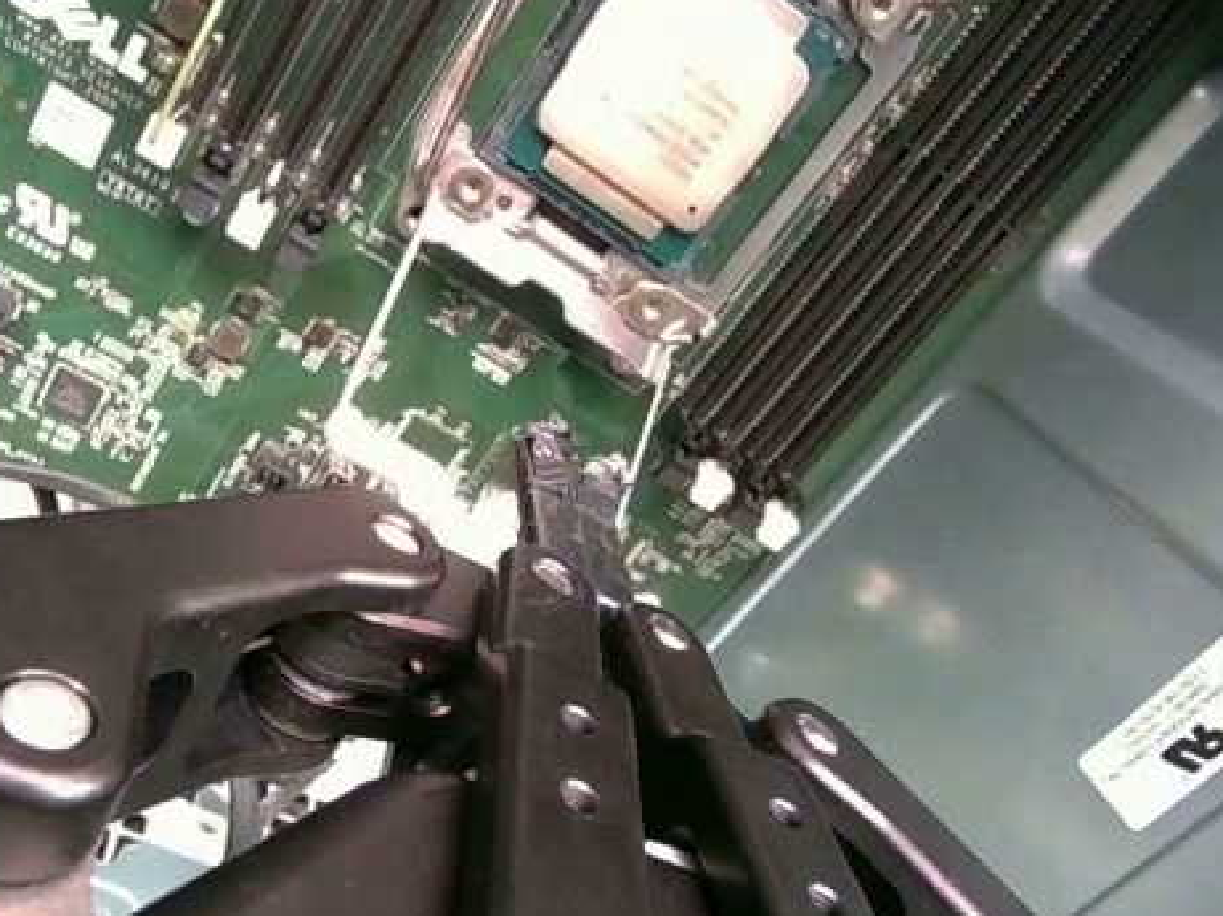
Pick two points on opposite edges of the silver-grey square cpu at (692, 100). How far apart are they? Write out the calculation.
Physical size ≈ 4.3 cm
Edges: (586, 23), (765, 153)
Size in pixels = sqrt((765 - 586)^2 + (153 - 23)^2) = 221 px
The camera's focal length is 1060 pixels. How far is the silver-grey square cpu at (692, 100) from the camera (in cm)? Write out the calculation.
Depth = focal length * physical size / size in pixels = 1060 * 4.3 / 221 = 20.6 cm
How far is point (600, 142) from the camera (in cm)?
20.3
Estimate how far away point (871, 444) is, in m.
0.250
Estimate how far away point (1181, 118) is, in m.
0.215
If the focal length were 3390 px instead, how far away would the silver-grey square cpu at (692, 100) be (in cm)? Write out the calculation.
Depth = focal length * physical size / size in pixels = 3390 * 4.3 / 221 = 66.0 cm
